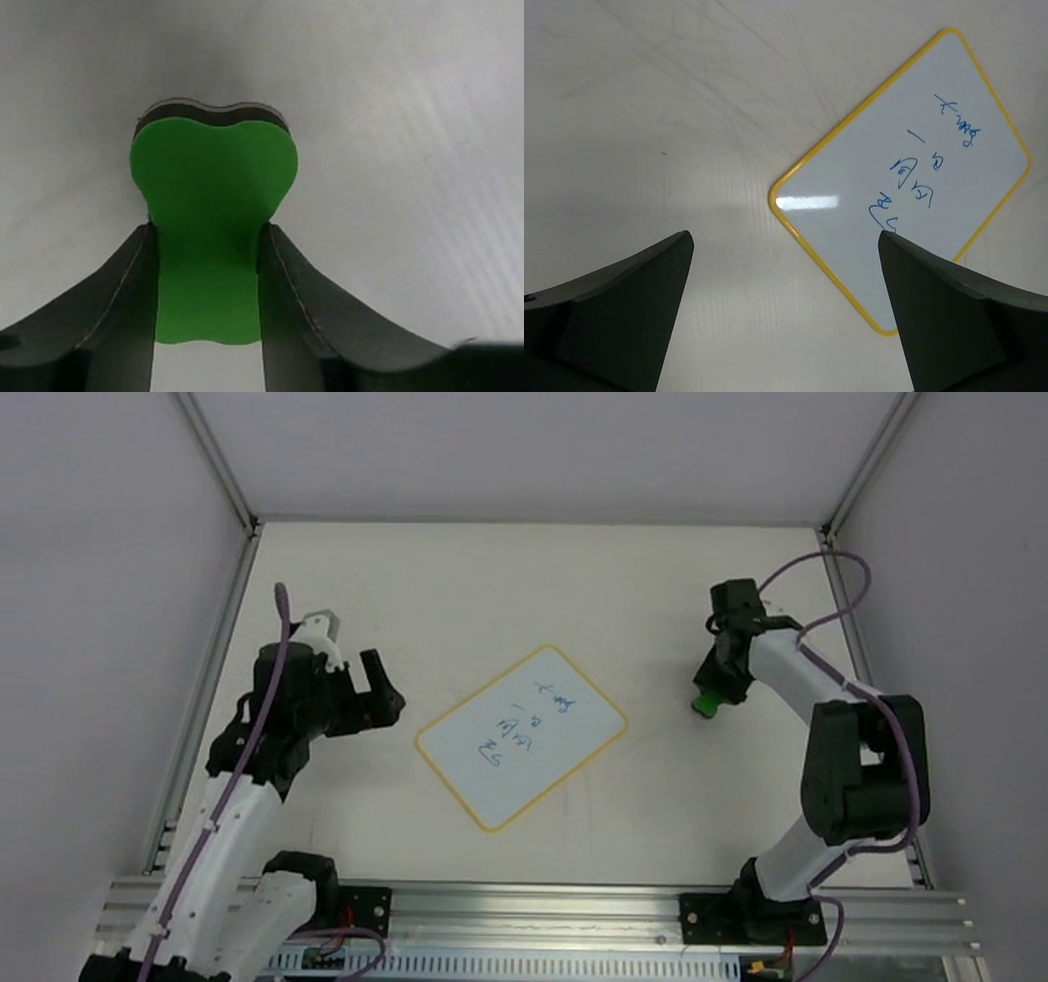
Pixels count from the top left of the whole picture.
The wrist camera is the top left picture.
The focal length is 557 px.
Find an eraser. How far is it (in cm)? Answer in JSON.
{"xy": [211, 182], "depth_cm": 14.2}
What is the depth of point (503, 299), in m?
0.204
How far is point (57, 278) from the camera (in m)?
0.215
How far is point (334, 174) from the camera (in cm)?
18.8
